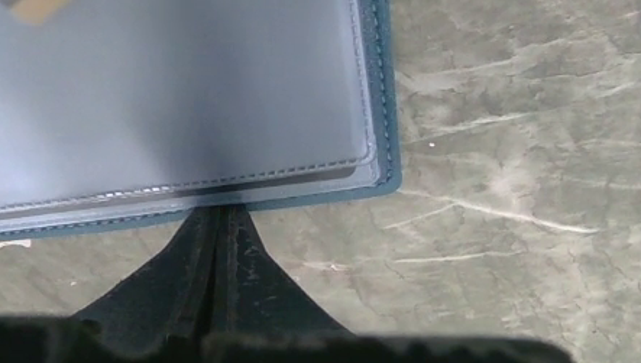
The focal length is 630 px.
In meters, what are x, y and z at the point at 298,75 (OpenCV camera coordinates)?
(-0.004, -0.021, 0.122)

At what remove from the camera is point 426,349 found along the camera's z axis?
0.114 ft

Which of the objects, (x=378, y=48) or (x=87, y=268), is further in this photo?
(x=87, y=268)

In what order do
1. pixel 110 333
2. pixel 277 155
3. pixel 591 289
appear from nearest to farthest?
pixel 110 333, pixel 277 155, pixel 591 289

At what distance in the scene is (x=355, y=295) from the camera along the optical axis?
0.18 meters

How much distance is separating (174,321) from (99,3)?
6.3cm

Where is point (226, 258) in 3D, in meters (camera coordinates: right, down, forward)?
(-0.016, 0.012, 0.103)

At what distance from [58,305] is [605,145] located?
148mm

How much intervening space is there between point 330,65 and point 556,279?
9.4 cm

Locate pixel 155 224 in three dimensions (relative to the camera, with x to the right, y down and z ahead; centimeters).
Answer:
(-4.2, 1.1, 15.6)

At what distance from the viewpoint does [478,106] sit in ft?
0.45

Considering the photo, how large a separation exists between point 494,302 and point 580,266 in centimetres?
2.4

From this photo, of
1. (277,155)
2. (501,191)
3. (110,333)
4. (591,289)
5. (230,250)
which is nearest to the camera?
(110,333)

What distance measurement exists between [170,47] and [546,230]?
104 mm

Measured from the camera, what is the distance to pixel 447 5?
12.3 centimetres

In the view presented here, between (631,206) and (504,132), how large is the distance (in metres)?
0.04

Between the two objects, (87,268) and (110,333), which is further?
(87,268)

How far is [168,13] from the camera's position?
0.365 ft

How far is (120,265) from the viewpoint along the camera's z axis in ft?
0.54

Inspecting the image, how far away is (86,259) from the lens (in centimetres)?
16.2

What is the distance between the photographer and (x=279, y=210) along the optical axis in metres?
0.15

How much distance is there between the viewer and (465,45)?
0.13 meters
